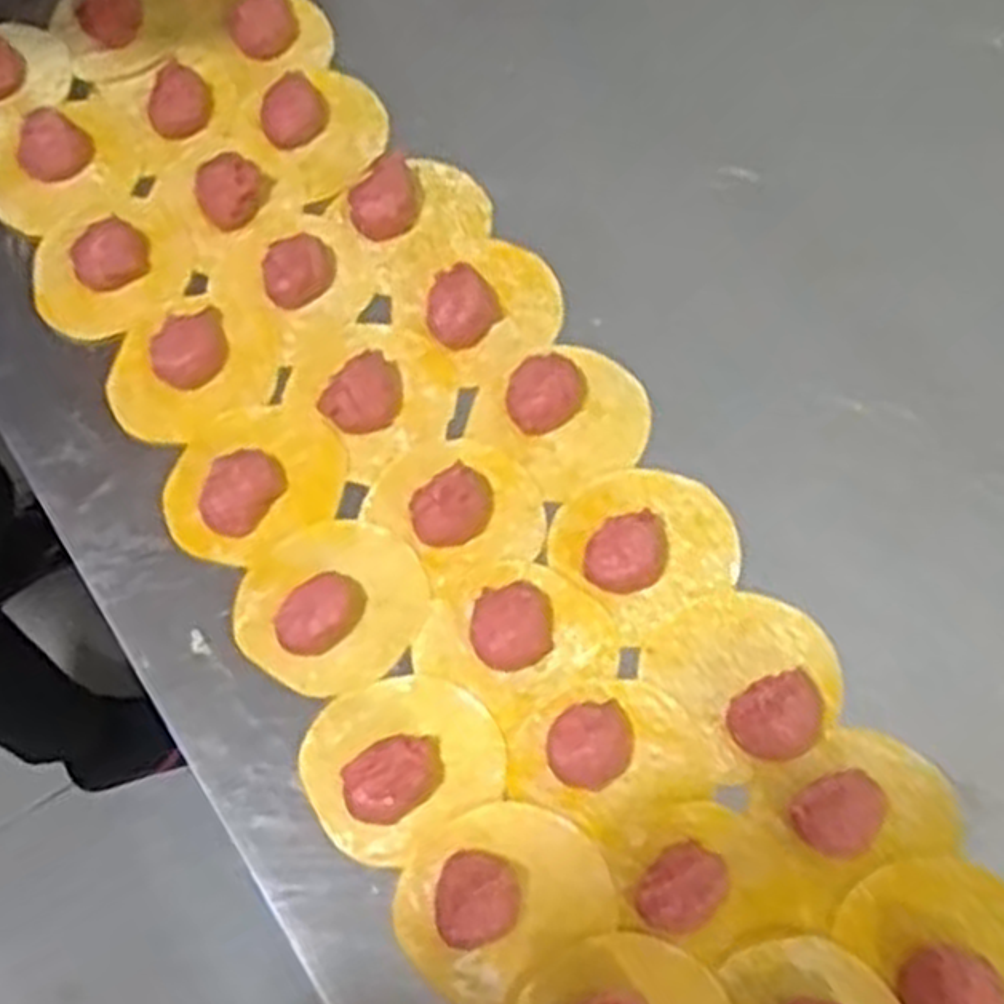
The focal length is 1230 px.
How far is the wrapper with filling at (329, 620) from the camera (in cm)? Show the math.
Endpoints: (232, 609), (427, 609)
Actual size ≈ 8.7 cm
Apparent size = 427 − 232 = 195 px
Distance = focal length × actual size / apparent size = 1230 × 8.7 / 195 = 54.9 cm
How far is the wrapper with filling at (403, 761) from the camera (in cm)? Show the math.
Endpoints: (319, 824), (487, 708)
Actual size ≈ 8.6 cm
Apparent size = √((487 − 319)² + (824 − 708)²) = 204 px
Distance = focal length × actual size / apparent size = 1230 × 8.6 / 204 = 51.9 cm
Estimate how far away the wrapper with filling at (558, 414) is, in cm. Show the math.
Endpoints: (508, 370), (630, 469)
Actual size ≈ 7.3 cm
Apparent size = √((630 − 508)² + (469 − 370)²) = 157 px
Distance = focal length × actual size / apparent size = 1230 × 7.3 / 157 = 57.2 cm
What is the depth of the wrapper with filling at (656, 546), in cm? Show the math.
Endpoints: (577, 587), (721, 500)
Actual size ≈ 7.4 cm
Apparent size = √((721 − 577)² + (587 − 500)²) = 168 px
Distance = focal length × actual size / apparent size = 1230 × 7.4 / 168 = 54.2 cm
